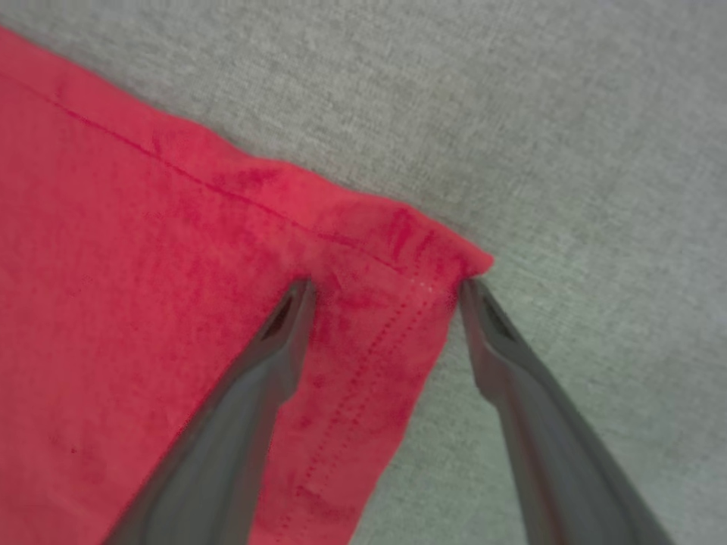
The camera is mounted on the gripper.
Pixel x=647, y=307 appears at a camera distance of 10.2 cm.
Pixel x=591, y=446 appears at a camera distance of 6.0 cm.
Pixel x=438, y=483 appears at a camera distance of 11.1 cm.
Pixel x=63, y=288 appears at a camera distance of 9.8 cm.
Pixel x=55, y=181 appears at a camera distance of 9.3 cm.
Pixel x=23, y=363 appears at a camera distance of 10.1 cm.
